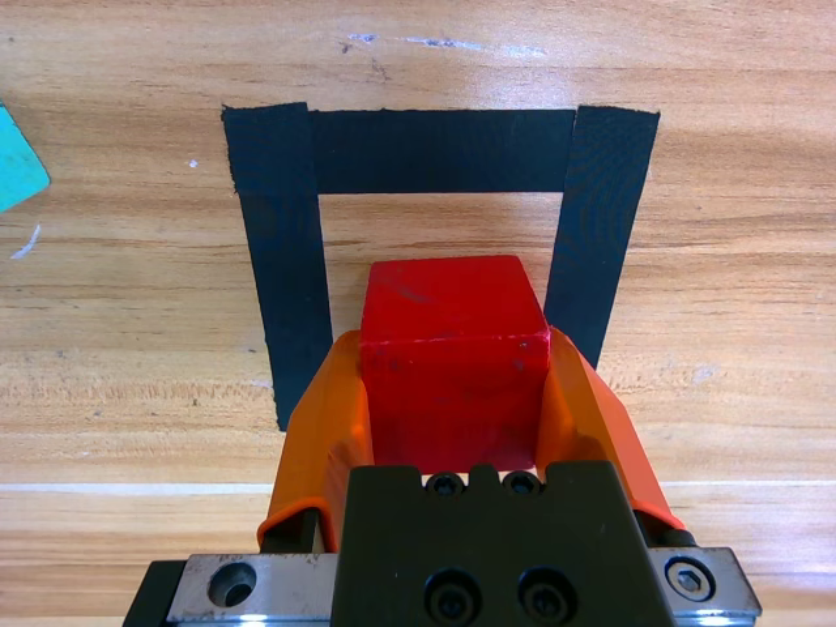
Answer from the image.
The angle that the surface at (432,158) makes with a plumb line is 90°.
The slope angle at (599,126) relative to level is 1°.
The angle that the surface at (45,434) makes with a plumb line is 90°.
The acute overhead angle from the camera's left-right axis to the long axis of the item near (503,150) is 0°.
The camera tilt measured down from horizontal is 58°.
